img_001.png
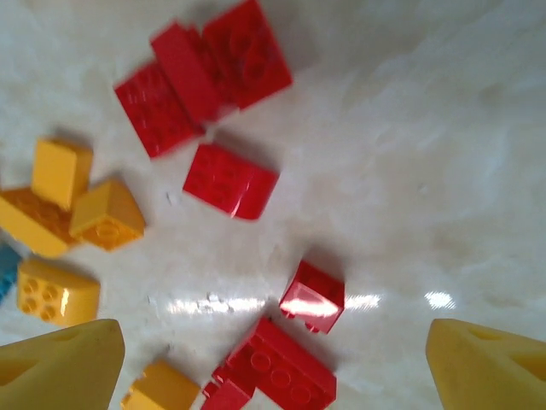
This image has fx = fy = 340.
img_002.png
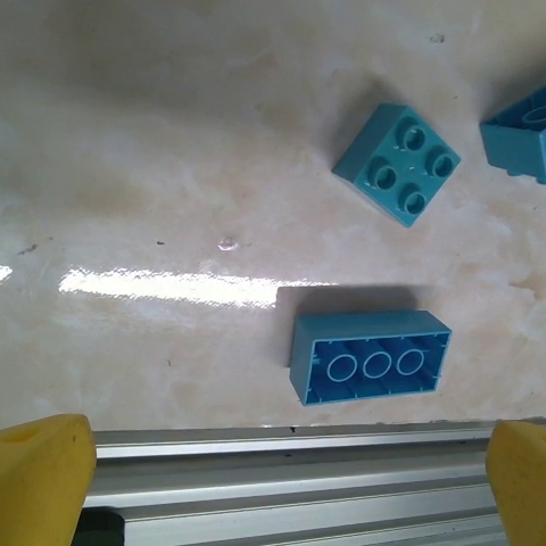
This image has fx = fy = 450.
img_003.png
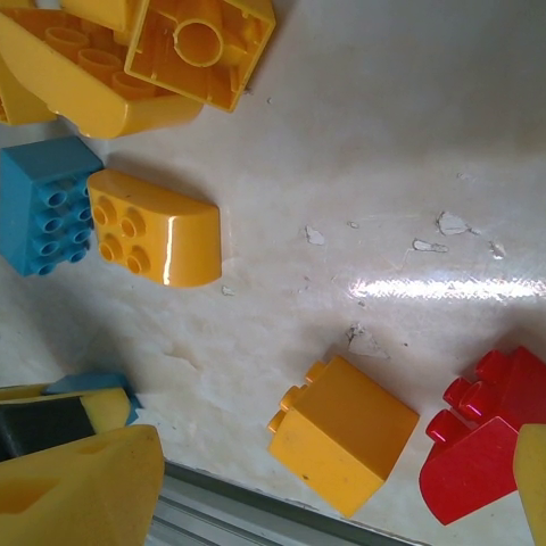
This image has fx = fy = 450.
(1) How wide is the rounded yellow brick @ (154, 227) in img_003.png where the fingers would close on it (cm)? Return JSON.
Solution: {"value_cm": 3.6}
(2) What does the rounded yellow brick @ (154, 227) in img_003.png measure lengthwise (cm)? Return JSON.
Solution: {"value_cm": 5.3}
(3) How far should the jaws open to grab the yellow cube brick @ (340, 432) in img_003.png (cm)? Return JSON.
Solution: {"value_cm": 4.2}
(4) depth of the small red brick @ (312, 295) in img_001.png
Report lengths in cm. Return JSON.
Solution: {"value_cm": 18.2}
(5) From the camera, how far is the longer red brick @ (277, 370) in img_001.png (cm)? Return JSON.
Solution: {"value_cm": 20.6}
